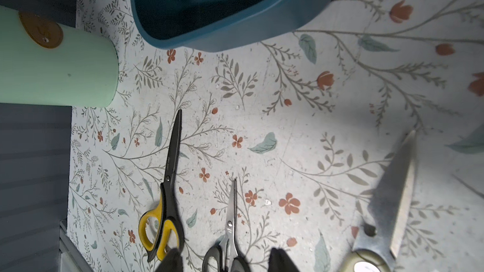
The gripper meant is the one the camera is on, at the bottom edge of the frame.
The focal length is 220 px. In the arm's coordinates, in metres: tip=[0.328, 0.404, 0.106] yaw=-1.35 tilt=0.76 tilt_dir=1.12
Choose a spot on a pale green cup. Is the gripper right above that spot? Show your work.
Pale green cup: at (30, 65)
Spot straight below the gripper: (300, 204)
Error right in the image ≈ -0.270 m
Error up in the image ≈ 0.122 m
Image right, in the arm's axes = (cos(yaw), sin(yaw)) = (cos(-1.35), sin(-1.35)) = (0.219, -0.976)
Image up, in the arm's axes = (-sin(yaw), cos(yaw)) = (0.976, 0.219)
Move = error right × image right + error up × image up = -0.270 × (0.219, -0.976) + 0.122 × (0.976, 0.219) = (0.060, 0.290) m
New position = tip + move = (0.328, 0.404) + (0.060, 0.290) = (0.388, 0.694) m
Distance to move = √(0.060² + 0.290²) = 0.296 m
Lined up (within 0.02 m)? 0.296 ≥ 0.02, so no
